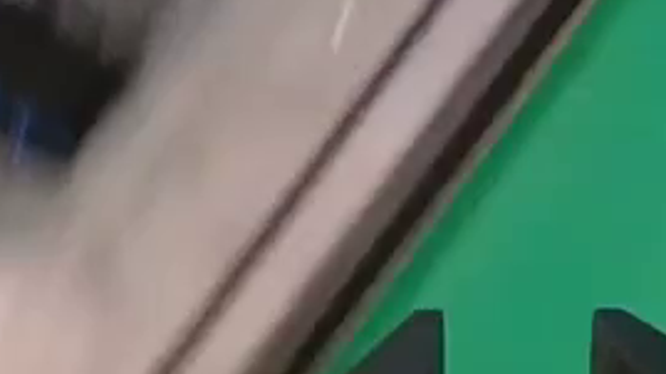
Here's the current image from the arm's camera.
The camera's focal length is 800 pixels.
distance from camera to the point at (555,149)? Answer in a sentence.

The range from the camera to the point at (555,149) is 0.34 m.

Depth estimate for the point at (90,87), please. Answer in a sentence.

The distance from the camera to the point at (90,87) is 2.44 m.

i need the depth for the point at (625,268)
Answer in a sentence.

Relative to the camera, the point at (625,268) sits at a depth of 0.29 m.

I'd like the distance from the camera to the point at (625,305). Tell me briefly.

The point at (625,305) sits 0.28 m from the camera.

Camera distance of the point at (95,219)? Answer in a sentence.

The image puts the point at (95,219) at a depth of 2.25 m.

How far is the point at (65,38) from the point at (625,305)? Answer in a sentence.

The real-world distance between the point at (65,38) and the point at (625,305) is approximately 2.30 m.

